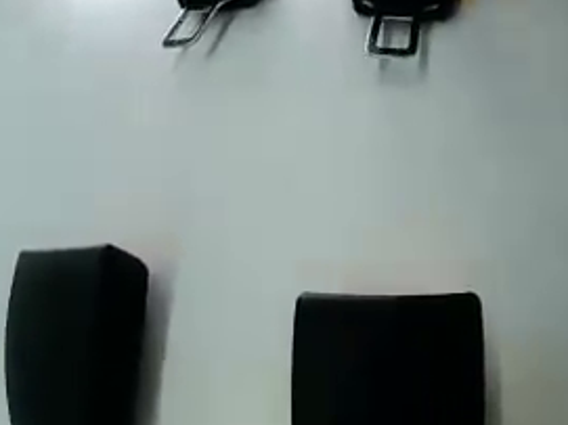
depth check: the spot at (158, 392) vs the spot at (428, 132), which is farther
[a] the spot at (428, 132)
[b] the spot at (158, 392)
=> a
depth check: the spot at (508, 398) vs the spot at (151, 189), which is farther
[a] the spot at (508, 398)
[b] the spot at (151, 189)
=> b
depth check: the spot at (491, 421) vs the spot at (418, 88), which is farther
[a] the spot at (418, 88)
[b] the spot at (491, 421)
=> a
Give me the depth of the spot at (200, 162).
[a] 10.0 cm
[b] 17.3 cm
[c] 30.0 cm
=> b
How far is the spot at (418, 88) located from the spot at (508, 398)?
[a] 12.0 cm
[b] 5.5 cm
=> a
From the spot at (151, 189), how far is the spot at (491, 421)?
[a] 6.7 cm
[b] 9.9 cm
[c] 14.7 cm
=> c
